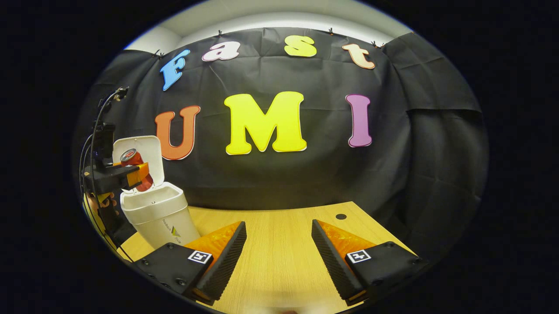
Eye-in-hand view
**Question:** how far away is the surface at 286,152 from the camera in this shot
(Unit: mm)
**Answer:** 606 mm

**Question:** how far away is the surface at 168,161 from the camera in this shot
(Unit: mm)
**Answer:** 578 mm

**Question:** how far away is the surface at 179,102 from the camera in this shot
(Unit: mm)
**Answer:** 535 mm

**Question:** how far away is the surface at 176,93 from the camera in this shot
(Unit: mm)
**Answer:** 525 mm

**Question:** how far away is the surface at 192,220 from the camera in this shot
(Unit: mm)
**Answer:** 314 mm

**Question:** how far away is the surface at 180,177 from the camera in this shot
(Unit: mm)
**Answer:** 598 mm

